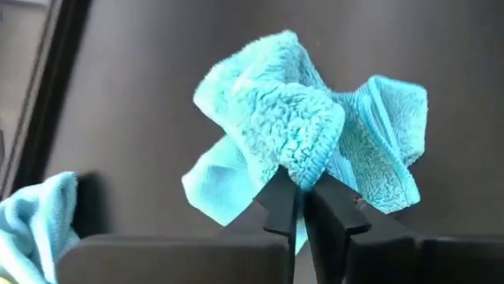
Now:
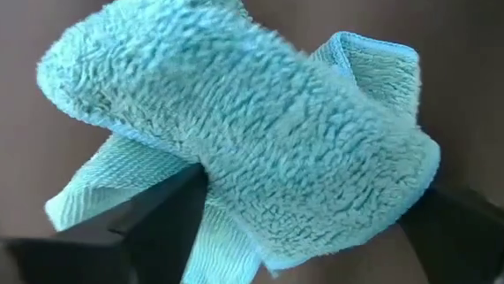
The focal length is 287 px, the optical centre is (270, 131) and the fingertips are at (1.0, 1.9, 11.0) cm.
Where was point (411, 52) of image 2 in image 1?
[422, 90]
